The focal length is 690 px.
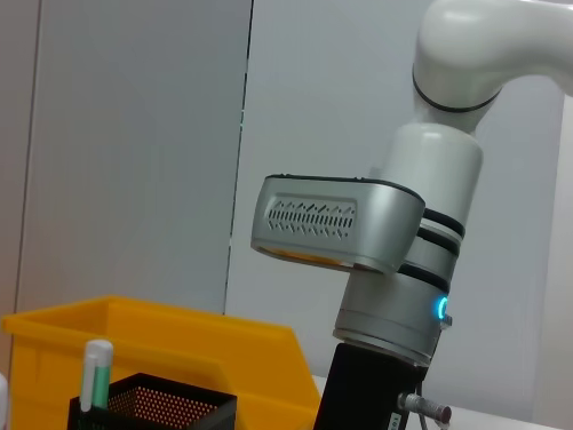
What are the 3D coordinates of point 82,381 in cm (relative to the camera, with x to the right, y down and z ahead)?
(-11.1, 9.1, 37.8)

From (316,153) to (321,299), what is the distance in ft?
0.628

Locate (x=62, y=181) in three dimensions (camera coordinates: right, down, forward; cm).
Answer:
(-20.3, -3.1, 62.3)

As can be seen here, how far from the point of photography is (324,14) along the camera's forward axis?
0.915 m

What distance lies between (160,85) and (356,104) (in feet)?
0.892

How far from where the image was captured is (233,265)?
0.953m

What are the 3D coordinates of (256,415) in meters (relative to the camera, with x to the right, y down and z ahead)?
(-0.024, 0.164, 0.573)

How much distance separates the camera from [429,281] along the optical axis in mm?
393

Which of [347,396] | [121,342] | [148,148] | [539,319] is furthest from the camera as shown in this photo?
[539,319]

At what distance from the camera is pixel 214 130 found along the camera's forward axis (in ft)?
2.883

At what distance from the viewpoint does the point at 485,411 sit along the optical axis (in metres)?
0.856

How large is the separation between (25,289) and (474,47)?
0.413 m

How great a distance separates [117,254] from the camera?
0.711 meters

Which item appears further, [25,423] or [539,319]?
[539,319]

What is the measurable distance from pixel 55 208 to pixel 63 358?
16.9 centimetres

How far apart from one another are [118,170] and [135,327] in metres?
0.171

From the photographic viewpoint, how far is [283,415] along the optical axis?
0.564 metres

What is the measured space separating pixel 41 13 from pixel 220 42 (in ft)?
1.045

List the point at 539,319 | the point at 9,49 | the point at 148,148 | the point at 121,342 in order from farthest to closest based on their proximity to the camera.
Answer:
1. the point at 539,319
2. the point at 148,148
3. the point at 9,49
4. the point at 121,342

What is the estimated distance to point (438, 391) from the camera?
87.3 centimetres

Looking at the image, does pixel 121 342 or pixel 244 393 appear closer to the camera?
pixel 121 342

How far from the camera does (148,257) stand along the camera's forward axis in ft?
2.516

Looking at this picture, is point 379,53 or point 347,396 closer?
point 347,396
